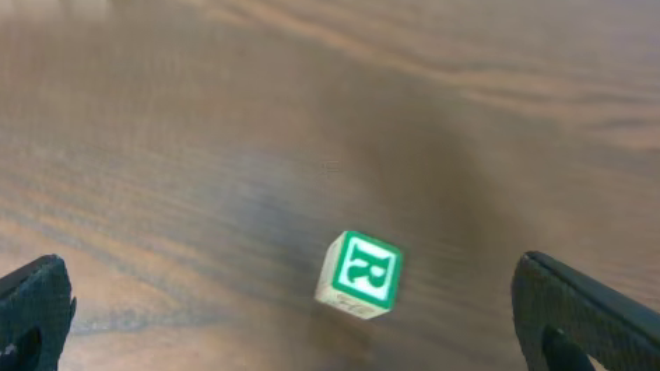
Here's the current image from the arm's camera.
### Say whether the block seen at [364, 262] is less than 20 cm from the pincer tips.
yes

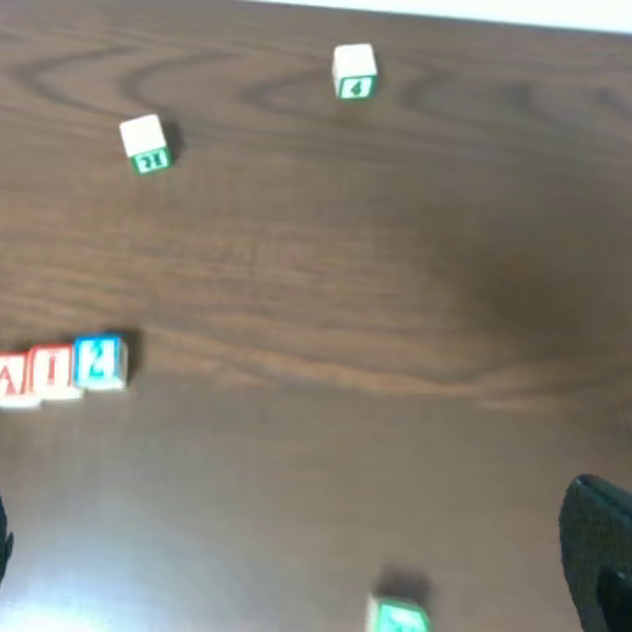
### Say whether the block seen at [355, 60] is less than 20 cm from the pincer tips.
no

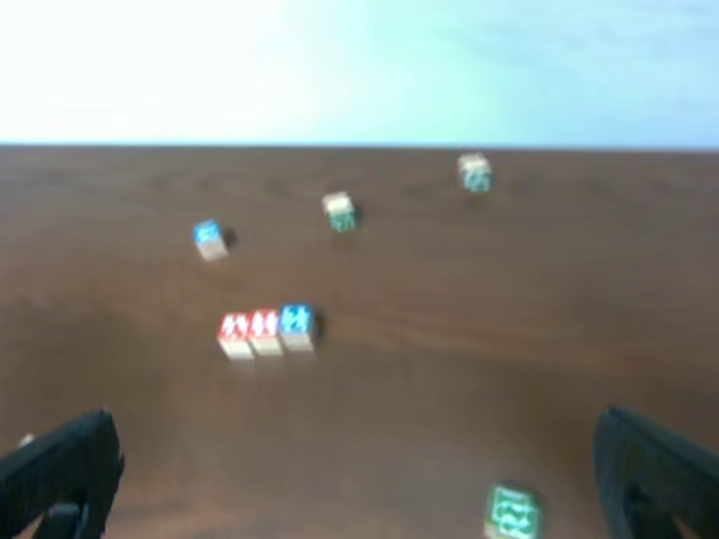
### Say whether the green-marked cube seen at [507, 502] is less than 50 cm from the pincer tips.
yes

